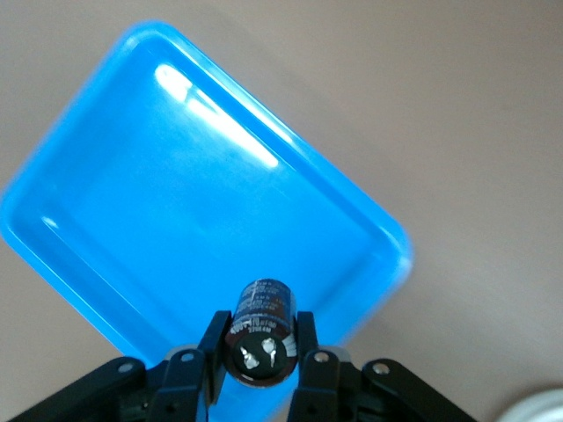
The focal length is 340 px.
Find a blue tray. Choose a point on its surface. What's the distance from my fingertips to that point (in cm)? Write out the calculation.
Where the fingertips would meet: at (262, 343), depth ≈ 16.4 cm
Blue tray: at (169, 193), depth ≈ 34.3 cm
Ahead = object depth − fingertip depth = 34.3 − 16.4 = 17.9 cm
Right of the fingertips ≈ -10.6 cm
Down from the fingertips ≈ -8.3 cm
Distance = √(ahead² + right² + down²) = √(17.9² + (-10.6)² + (-8.3)²) = 22.4 cm
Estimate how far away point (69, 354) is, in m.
0.36
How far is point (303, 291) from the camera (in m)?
0.34
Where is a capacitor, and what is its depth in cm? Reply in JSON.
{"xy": [260, 349], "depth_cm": 13.1}
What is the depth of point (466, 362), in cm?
32.6
